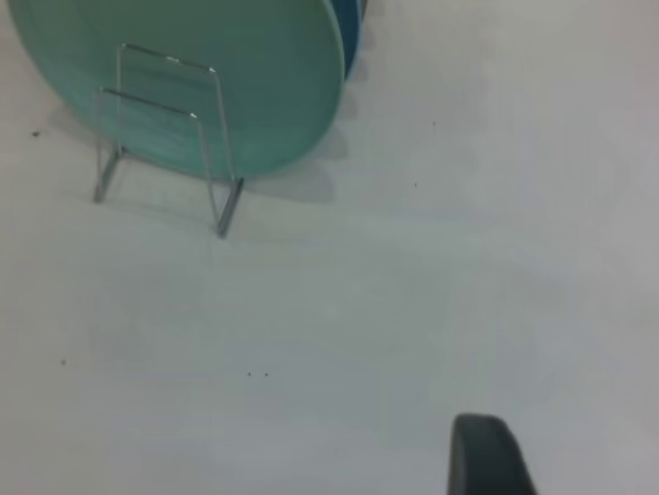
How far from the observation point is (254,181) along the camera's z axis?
0.523 m

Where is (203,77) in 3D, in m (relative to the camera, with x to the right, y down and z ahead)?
(-0.073, -0.098, 0.452)

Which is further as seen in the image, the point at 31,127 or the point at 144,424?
the point at 31,127

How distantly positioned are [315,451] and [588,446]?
156 millimetres

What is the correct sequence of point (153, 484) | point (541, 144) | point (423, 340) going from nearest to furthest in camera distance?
point (153, 484) → point (423, 340) → point (541, 144)

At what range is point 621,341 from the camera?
19.21 inches

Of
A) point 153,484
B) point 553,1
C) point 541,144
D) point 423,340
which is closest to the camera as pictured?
point 153,484

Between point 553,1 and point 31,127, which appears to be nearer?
point 31,127

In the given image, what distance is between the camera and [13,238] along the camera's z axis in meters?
0.479

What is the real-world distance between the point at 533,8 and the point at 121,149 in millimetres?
354

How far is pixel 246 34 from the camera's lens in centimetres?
42.0

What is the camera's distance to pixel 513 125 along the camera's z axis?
577 mm

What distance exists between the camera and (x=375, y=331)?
472mm

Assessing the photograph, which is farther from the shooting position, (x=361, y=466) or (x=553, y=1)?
(x=553, y=1)

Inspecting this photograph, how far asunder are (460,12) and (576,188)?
0.183 meters

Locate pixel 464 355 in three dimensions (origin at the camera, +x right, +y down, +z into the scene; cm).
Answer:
(8.1, 6.5, 47.0)

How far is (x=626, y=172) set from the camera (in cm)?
56.4

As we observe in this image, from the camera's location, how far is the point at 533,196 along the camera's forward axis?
54.3 centimetres

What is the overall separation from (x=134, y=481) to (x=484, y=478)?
0.342 meters

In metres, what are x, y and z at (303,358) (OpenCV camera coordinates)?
(-0.015, 0.065, 0.457)

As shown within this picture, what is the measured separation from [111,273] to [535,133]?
315 mm

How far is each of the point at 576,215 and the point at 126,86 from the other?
30.5 centimetres

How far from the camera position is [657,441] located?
17.88 inches
